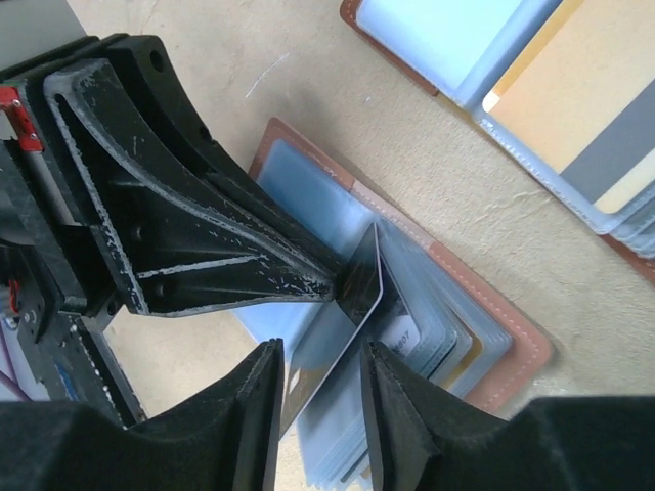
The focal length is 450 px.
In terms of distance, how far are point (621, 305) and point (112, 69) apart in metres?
0.179

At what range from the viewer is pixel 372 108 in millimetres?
189

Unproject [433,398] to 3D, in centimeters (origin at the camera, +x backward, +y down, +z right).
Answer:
(-8.7, 3.0, 2.1)

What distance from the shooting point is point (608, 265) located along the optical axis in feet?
0.461

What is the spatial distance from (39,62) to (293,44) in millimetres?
109

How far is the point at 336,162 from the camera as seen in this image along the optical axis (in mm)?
204

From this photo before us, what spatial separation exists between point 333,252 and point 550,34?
10.8 centimetres

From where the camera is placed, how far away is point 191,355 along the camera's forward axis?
0.969 feet

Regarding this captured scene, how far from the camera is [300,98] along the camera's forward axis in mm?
213

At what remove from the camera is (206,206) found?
6.29 inches

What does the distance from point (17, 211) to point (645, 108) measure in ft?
0.637

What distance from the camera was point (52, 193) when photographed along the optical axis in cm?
14.9

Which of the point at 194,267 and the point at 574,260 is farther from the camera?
the point at 194,267

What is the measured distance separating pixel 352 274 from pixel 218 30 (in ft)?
0.527

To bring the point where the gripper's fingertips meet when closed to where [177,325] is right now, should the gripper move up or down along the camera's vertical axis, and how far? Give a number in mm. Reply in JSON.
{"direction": "down", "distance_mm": 27}

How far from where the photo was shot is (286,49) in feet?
0.708

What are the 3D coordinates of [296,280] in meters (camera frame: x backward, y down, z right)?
(-0.181, 0.014, -0.013)

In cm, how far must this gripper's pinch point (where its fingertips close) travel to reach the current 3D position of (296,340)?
7.1

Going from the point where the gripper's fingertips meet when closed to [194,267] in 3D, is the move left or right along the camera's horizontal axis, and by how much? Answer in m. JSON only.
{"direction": "left", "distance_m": 0.051}

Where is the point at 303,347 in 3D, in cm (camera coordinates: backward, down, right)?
(-20.9, 4.8, -1.1)

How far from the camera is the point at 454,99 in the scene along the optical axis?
15.5cm

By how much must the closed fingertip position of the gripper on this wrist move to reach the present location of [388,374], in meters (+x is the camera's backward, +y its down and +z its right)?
(0.046, 0.002, 0.016)

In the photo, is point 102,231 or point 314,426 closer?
point 102,231

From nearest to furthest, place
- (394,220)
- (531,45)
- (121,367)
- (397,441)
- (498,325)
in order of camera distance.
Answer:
(397,441), (531,45), (498,325), (394,220), (121,367)

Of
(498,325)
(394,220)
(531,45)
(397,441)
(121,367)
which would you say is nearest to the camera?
(397,441)

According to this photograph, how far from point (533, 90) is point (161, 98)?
0.127 m

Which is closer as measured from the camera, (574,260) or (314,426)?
(574,260)
